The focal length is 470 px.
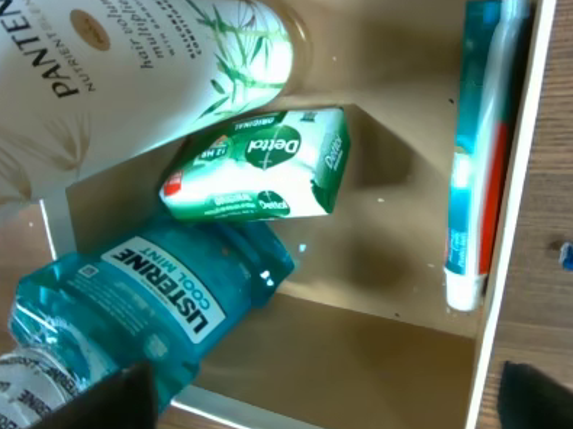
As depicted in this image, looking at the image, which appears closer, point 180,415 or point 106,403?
point 106,403

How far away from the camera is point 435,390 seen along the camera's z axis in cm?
22.3

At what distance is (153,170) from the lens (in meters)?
0.257

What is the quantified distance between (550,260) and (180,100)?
0.615ft

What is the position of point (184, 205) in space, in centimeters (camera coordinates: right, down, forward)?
(-4.9, -0.5, 23.7)

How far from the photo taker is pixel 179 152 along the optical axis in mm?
264

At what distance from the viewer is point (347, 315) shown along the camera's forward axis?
0.279 meters

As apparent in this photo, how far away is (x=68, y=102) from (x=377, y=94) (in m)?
0.151

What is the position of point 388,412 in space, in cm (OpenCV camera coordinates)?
(4.7, 9.1, 21.2)

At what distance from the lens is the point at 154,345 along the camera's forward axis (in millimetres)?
195

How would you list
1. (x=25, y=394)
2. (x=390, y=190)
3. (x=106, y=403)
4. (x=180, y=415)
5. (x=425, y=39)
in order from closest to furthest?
(x=106, y=403) < (x=25, y=394) < (x=425, y=39) < (x=390, y=190) < (x=180, y=415)

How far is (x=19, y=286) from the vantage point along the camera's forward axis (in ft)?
0.637

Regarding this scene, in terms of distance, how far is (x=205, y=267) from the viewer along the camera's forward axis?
0.233m

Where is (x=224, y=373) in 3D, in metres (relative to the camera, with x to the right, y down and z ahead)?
(-0.030, 0.078, 0.238)

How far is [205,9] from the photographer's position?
0.168m

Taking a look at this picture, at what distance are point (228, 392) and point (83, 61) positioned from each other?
0.161 m

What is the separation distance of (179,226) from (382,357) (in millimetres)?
125

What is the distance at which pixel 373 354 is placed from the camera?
0.249 metres

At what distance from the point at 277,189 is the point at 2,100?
0.115 meters

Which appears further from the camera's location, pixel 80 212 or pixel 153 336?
pixel 80 212

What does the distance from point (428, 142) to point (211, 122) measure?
0.361 feet

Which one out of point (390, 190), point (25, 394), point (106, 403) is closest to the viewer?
point (106, 403)

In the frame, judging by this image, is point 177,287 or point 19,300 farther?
point 177,287
